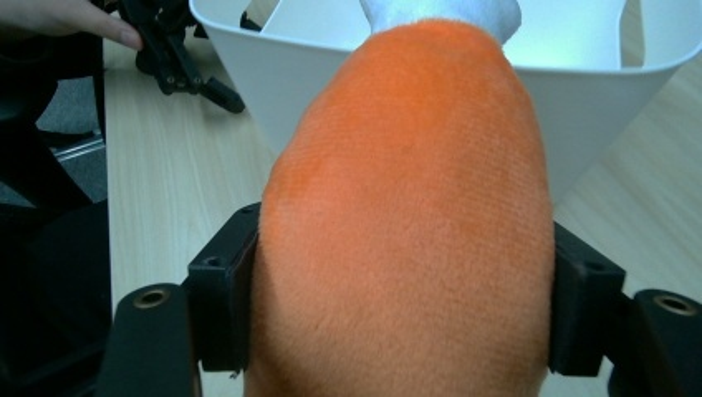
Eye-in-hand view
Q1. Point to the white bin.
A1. x=580, y=106

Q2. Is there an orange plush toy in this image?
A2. yes

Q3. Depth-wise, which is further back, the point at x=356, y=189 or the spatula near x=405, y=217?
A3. not in the image

